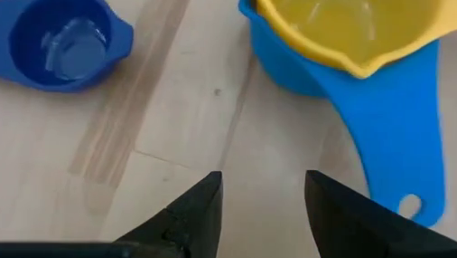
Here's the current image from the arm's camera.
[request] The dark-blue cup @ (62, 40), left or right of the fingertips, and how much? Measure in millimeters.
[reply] I'd say 100mm left.
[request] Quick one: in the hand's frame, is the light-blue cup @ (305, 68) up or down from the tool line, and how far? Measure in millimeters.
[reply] The gripper should go 40mm up.
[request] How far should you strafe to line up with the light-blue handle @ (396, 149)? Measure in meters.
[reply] Approximately 0.049m right.
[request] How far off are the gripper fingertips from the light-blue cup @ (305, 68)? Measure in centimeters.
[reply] About 4.6cm from the light-blue cup @ (305, 68).
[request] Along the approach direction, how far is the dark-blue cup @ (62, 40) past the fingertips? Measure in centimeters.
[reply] 6.2cm or so.
